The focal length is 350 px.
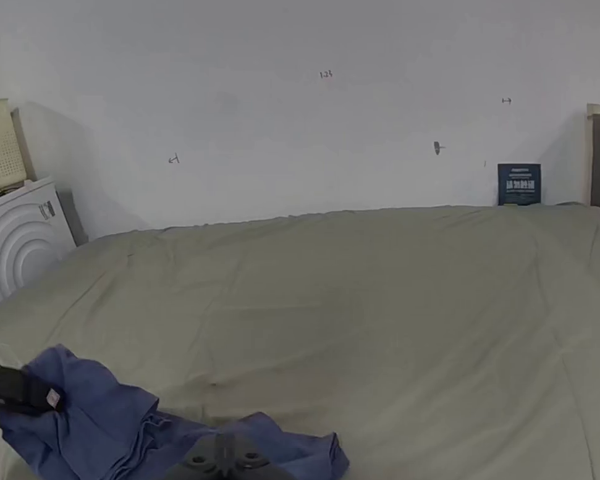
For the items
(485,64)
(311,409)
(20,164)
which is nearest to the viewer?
(311,409)

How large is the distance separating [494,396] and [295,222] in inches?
32.65

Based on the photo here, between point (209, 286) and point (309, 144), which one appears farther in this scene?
point (309, 144)

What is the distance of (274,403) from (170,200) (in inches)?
45.74

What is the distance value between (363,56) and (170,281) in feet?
3.08

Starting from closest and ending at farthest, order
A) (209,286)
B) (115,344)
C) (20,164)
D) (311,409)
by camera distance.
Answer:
(311,409)
(115,344)
(209,286)
(20,164)

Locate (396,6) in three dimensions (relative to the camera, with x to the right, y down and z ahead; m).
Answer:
(0.353, -0.773, 1.001)

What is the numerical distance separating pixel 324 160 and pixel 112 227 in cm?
103.3

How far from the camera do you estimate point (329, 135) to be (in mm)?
1204

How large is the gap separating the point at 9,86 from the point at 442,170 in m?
2.05

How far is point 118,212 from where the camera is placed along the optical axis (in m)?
1.47

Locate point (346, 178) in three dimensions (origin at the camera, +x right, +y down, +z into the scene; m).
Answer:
(0.168, -0.219, 1.245)

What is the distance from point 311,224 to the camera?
1.09m

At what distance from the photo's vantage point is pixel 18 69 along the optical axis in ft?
4.14

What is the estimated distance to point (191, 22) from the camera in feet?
3.66

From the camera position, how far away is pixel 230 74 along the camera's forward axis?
1176 millimetres

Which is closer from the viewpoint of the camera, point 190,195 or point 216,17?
point 216,17

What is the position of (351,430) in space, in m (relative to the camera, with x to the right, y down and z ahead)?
(0.070, 0.221, 0.374)

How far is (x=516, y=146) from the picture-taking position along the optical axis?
3.565 ft

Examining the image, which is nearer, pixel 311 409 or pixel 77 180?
pixel 311 409

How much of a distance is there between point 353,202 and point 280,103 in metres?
0.43

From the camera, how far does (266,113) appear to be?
1210 millimetres

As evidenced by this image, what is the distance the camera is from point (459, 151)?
3.739ft
